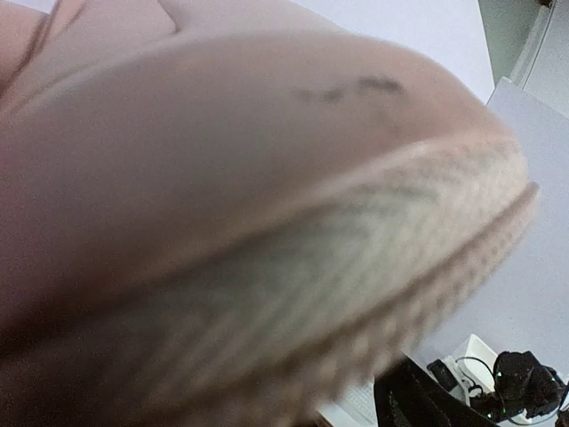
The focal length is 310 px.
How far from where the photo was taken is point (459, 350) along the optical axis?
666 millimetres

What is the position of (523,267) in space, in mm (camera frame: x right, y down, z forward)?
(692, 164, 648)

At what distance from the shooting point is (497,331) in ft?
2.19

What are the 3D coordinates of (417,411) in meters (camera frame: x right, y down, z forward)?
(0.037, 0.054, 0.062)

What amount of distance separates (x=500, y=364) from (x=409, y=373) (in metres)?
0.42

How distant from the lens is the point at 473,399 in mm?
343

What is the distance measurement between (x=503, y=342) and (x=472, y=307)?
0.15 metres

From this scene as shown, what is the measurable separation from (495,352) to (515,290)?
193mm

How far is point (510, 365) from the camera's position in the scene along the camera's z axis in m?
0.31

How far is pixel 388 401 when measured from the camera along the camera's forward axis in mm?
81

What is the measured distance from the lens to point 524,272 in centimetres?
64.4

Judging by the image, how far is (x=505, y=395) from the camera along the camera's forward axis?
29.9cm

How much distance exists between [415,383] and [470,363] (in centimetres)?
73.7

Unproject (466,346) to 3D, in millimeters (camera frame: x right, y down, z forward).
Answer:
(505, 367, 645)

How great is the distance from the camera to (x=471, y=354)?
0.61 metres

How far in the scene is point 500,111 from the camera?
70.8 centimetres
